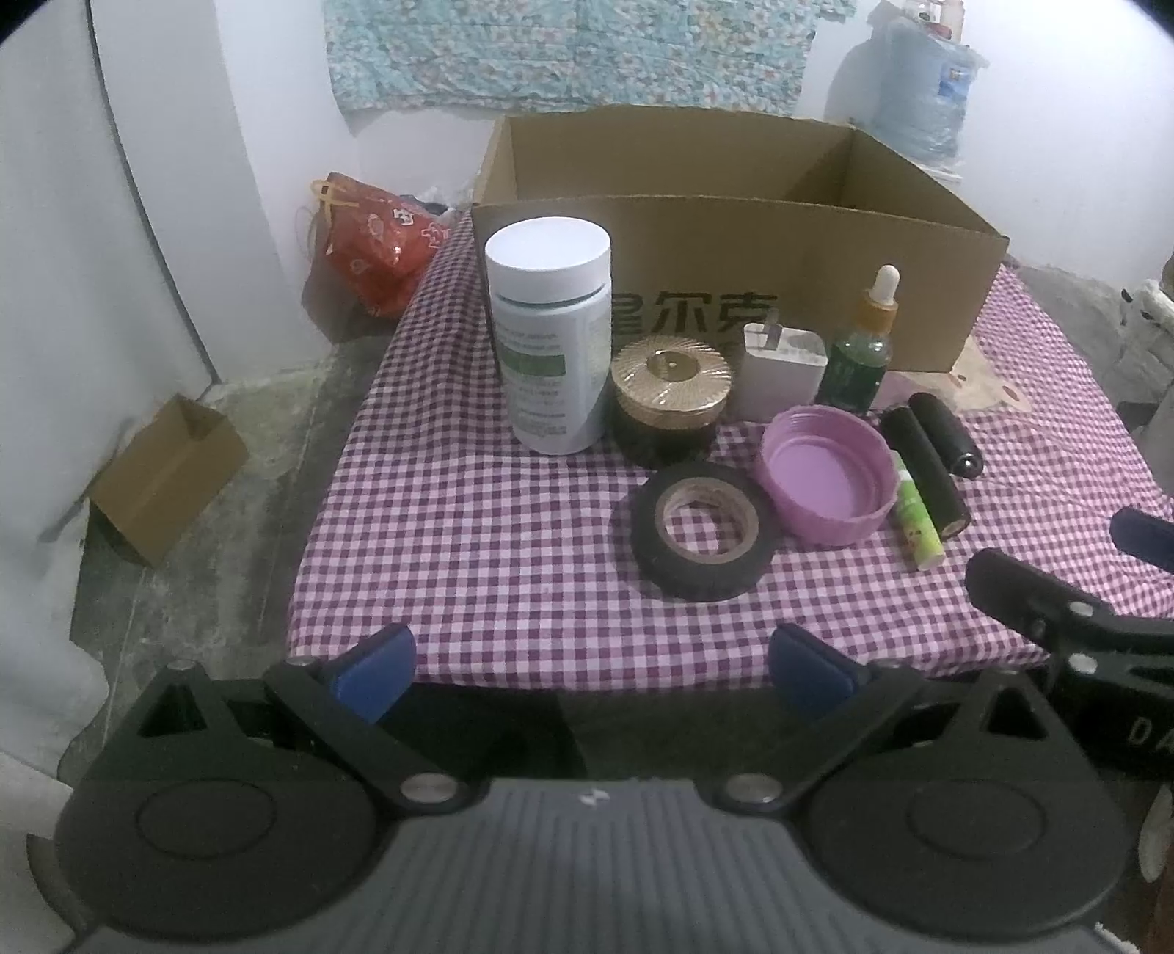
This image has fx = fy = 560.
The black tape roll seen at 703,577 measures 69 mm across.
The cylinder seen at 548,269 is roughly 52 mm across.
Between the cardboard box seen at 731,216 and the cylinder seen at 548,269, the more distant from the lens is the cardboard box.
